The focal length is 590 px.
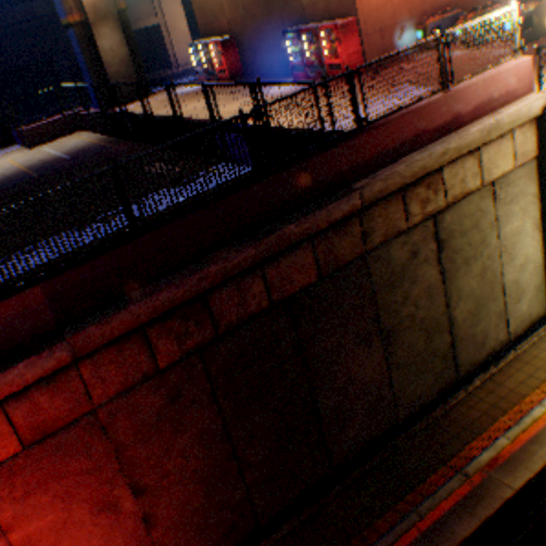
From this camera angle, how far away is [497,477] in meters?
12.8

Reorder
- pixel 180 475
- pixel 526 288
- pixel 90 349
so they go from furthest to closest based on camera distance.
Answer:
pixel 526 288, pixel 180 475, pixel 90 349

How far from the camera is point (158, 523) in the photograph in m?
11.0

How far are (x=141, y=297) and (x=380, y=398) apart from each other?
6598mm

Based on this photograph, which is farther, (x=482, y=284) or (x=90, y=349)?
(x=482, y=284)

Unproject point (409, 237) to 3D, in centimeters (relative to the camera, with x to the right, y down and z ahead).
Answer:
(289, -82, 1283)

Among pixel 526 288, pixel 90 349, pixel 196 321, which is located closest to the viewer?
pixel 90 349

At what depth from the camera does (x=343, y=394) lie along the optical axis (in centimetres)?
1295

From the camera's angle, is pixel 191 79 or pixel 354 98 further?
pixel 191 79

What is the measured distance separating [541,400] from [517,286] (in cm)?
286

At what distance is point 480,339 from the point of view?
15.2 m

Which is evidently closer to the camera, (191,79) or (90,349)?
(90,349)

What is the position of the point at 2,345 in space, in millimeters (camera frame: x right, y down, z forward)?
(-4098, 1068, 8677)

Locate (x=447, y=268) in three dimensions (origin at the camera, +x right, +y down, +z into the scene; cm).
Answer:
(396, -17, 1382)

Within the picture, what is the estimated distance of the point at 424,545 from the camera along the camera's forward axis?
11863 mm

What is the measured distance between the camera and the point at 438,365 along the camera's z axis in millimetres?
14570

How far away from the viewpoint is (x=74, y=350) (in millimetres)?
8966

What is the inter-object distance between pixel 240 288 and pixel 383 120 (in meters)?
4.67

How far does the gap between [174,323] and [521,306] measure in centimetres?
998

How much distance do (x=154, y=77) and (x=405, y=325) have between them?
32.7m

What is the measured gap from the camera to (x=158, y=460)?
10687mm

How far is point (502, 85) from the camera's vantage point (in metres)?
13.5

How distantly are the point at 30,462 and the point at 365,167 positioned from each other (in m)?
8.07
